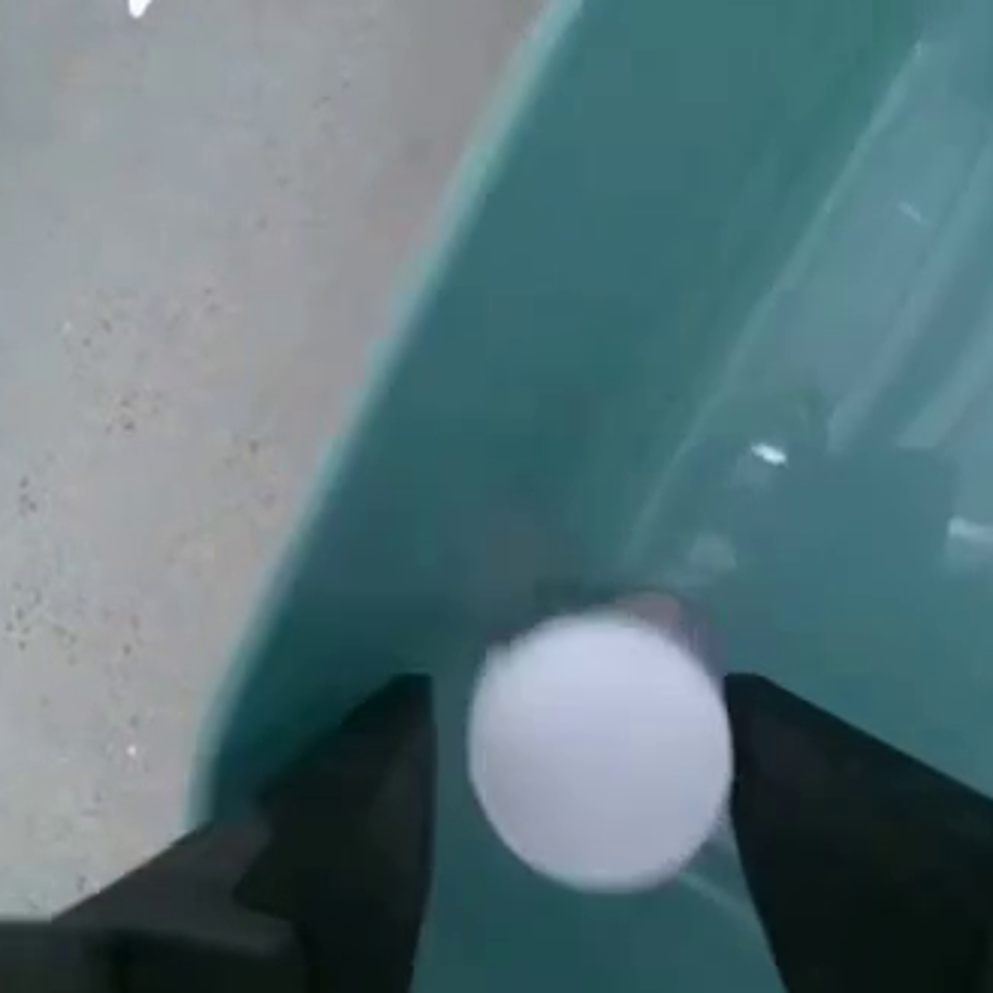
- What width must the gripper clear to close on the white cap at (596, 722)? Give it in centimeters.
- About 2.6 cm, judging by the image.
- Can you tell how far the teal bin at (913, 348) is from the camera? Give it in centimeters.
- Around 14.0 cm.
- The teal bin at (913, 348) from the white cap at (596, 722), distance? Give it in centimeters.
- It comes to 8.0 cm.
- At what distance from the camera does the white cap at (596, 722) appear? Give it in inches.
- 3.9 in.
